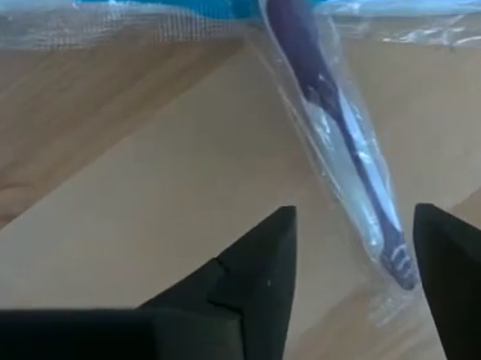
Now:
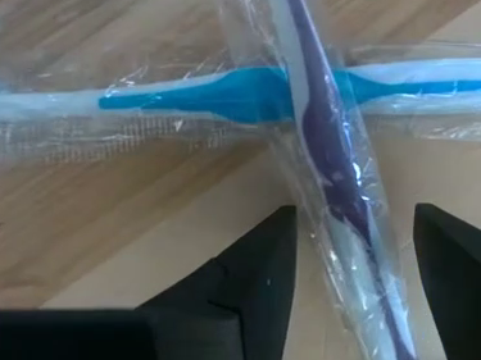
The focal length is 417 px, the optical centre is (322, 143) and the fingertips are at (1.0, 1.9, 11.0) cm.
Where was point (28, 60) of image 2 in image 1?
out of view
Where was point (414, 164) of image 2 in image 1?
[374, 65]
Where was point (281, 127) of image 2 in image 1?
[254, 24]
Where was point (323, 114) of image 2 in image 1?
[288, 7]
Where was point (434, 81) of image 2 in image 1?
out of view
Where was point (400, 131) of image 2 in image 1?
[360, 32]
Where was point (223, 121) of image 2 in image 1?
[196, 16]
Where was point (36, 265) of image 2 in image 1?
[24, 168]
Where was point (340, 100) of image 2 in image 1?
out of view
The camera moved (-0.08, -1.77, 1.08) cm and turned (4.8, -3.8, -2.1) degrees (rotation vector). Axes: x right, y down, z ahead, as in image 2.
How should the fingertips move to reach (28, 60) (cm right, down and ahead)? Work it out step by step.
In image 1: out of view, so can't triangulate
Estimated depth ≈ 9.0 cm
Right of the camera = (x − centre x) × depth / focal length = (28 − 322) × 9.0 / 417 = -6.3 cm
Down from the camera = (y − centre y) × depth / focal length = (60 − 143) × 9.0 / 417 = -1.8 cm
Offset = (right, down, depth) − fingertips = (-6.3, -1.8, 9.0) − (1.0, 1.9, 11.0) = (-7.3, -3.7, -2.0) cm
Would closing now pinch that exact spot? no
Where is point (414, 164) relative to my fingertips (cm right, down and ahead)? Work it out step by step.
In image 1: (374, 65)
Lens distortion: small
Without the rotation = (374, 65) rotated by (-4.8, 3.8, 2.1) degrees = (404, 103)
Shift in y = 103 − 164 = -61 px
Pixels from centre = 103 − 143 = -40 px
Depth = (focal length × move down − pixels from centre × move ahead) / shift = (417 × (-1.77) − (-40) × 1.08) / (-61) = (-738.09 − (-43.2)) / (-61) = -694.89 / (-61) = 11.4 cm
Right of the camera = (x − centre x) × depth / focal length = (414 − 322) × 11.4 / 417 = 2.5 cm
Down from the camera = (y − centre y) × depth / focal length = (164 − 143) × 11.4 / 417 = 0.6 cm
Offset = (right, down, depth) − fingertips = (2.5, 0.6, 11.4) − (1.0, 1.9, 11.0) = (1.5, -1.3, 0.4) cm
Would closing now pinch that exact spot? maybe
